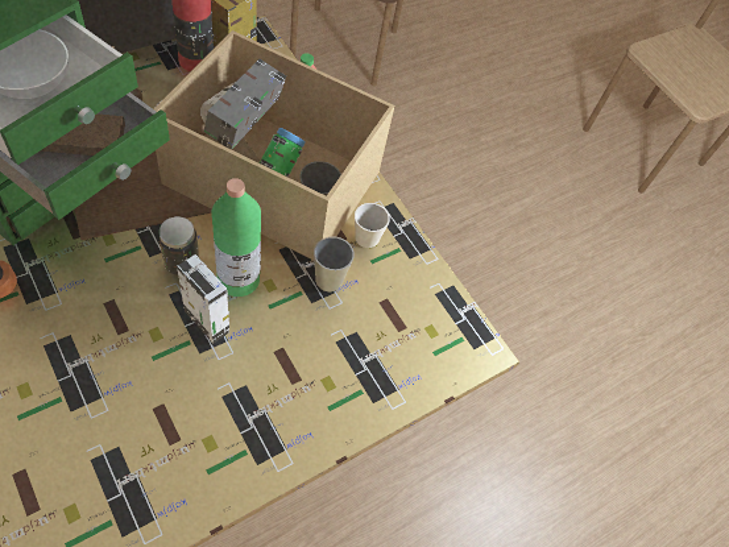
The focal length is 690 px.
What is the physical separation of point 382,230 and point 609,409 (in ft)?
4.432

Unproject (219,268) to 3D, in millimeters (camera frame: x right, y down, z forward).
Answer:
(-285, -10, 1359)

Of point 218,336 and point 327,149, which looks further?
point 327,149

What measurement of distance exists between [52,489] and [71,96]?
2.159 ft

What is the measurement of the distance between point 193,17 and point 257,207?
2.046 ft

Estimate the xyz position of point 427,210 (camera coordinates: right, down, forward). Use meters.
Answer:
(0.251, -0.251, 2.739)

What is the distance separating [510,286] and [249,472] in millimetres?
1586

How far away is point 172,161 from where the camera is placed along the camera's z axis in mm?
1454

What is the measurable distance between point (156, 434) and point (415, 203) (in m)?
1.700

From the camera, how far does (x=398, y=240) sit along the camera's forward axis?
155.5 cm

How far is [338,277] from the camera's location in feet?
4.594

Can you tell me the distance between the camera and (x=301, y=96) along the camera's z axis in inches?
61.49

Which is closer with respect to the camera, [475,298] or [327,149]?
[327,149]

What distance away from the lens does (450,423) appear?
228.2 centimetres

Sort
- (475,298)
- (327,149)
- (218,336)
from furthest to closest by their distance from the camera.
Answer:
(475,298) > (327,149) > (218,336)

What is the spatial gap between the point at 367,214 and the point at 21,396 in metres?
0.766

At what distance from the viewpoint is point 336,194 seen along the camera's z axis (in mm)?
1346

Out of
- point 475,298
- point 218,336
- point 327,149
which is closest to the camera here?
point 218,336

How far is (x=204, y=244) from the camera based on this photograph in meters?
1.480

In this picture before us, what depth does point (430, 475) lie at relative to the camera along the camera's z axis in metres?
2.184

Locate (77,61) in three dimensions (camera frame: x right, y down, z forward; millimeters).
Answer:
(-506, -374, 1219)

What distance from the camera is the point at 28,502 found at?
3.831ft
